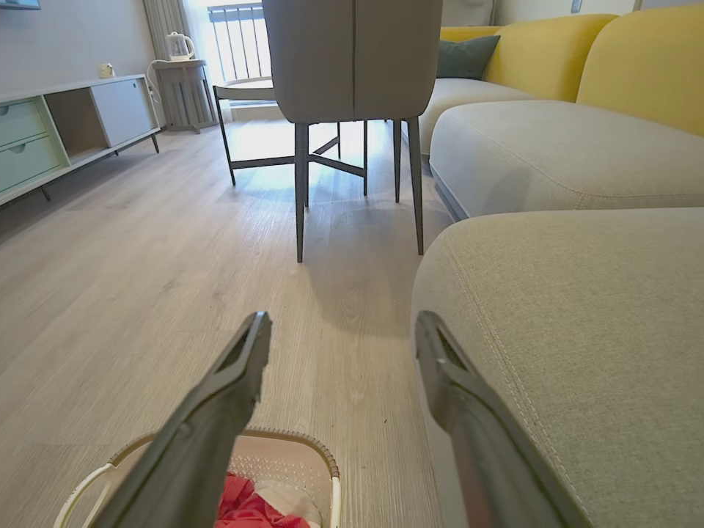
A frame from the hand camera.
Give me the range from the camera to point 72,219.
161.5 centimeters
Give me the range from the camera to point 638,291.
33.8 centimeters
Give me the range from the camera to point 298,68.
87.0 centimeters
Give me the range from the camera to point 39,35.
202.1 centimeters
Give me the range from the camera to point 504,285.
38.5 centimeters
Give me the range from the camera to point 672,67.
111.9 centimeters
